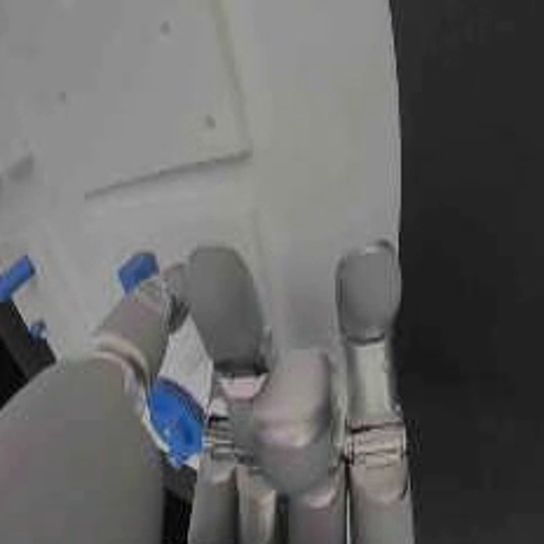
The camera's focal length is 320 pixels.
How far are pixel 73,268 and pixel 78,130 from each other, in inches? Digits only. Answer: 4.0
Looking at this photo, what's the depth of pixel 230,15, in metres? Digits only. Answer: 0.099
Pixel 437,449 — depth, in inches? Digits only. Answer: 5.8
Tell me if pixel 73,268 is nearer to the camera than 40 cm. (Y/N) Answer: Y.
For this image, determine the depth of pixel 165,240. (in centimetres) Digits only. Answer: 15.1
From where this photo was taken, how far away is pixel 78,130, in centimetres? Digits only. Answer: 13.7
